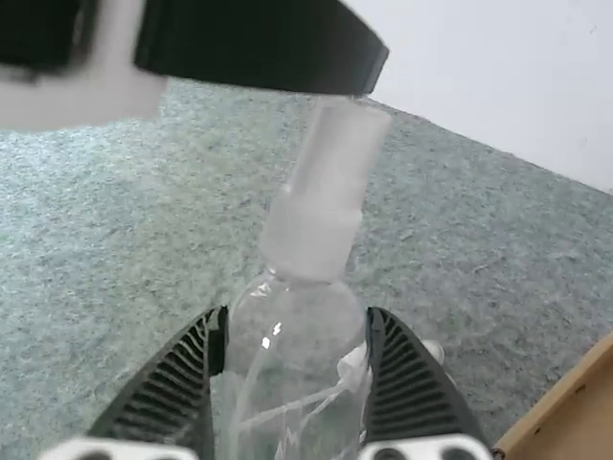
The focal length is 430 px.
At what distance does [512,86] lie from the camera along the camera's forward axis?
1.362 feet

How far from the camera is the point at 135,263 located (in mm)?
305

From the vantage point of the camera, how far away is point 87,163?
382 mm

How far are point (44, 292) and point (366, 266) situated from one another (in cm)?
21.6

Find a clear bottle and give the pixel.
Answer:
(288,359)

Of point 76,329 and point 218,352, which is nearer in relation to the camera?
point 218,352

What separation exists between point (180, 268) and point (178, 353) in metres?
0.21

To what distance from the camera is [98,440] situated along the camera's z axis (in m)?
0.07

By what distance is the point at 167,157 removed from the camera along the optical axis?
0.39m

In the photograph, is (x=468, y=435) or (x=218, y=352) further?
(x=218, y=352)

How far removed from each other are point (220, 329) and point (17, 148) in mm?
387

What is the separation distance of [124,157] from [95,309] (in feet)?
0.54

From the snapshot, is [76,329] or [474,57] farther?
[474,57]

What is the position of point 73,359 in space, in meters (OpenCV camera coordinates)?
(-0.140, 0.075, 0.251)

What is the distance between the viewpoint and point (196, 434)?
3.26 inches

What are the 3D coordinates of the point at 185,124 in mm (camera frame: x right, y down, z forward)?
(-128, -106, 430)

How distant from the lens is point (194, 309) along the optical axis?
27.7cm

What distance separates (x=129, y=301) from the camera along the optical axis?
28.2cm
